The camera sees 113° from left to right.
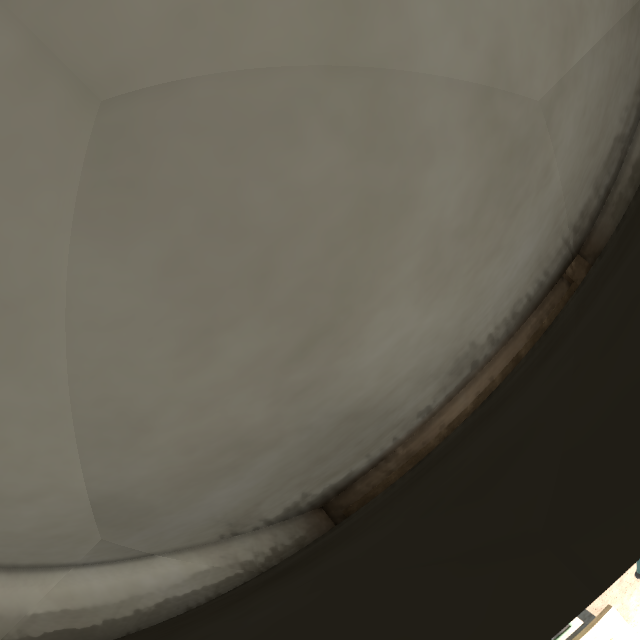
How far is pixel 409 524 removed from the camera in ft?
0.235

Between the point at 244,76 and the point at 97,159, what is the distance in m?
0.069

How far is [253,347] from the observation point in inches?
9.57

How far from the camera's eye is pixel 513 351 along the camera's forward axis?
6.091 ft

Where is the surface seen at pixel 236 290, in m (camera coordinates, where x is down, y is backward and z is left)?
(-0.018, -0.193, 0.051)

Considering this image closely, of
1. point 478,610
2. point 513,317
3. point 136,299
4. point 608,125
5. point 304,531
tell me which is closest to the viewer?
point 478,610

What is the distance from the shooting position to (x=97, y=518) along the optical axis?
27.4cm

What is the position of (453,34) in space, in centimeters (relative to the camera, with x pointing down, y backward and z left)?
(-18.2, -13.7, -8.5)

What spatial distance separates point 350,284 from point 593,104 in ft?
1.961

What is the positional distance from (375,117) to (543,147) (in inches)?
13.23

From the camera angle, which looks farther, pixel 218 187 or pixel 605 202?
pixel 605 202

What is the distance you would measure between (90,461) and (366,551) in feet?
0.815

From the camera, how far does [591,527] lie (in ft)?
0.042

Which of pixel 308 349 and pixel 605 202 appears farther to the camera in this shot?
pixel 605 202

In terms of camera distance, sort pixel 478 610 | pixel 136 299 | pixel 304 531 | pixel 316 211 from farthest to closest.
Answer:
pixel 304 531 → pixel 316 211 → pixel 136 299 → pixel 478 610

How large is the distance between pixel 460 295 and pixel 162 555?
0.833m

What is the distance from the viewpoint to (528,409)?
7.9 cm

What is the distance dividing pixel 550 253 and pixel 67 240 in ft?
3.857

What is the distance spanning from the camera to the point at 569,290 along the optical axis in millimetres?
1846

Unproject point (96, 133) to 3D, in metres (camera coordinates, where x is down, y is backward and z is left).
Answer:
(-0.070, -0.087, 0.084)

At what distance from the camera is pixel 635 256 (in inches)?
2.91

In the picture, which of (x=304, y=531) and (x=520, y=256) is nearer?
(x=520, y=256)

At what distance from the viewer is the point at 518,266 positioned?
2.104 ft
